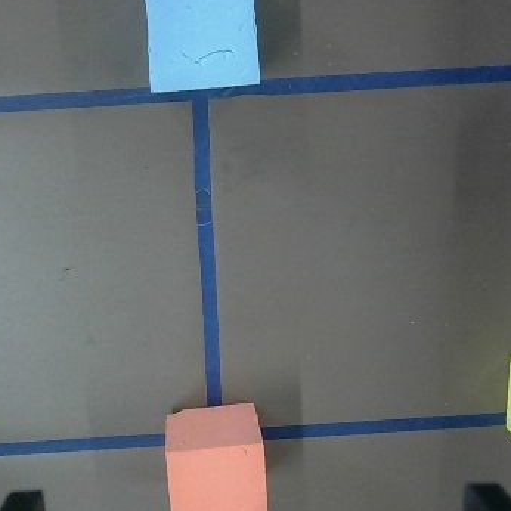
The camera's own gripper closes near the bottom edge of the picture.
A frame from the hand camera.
The gripper's vertical error to the pale blue block, expressed in its own frame, is 16 centimeters up.
To line the gripper up with the pale blue block, it needs to move 1 centimeter left.
The axial distance from the jaws to the pale blue block is 22 centimeters.
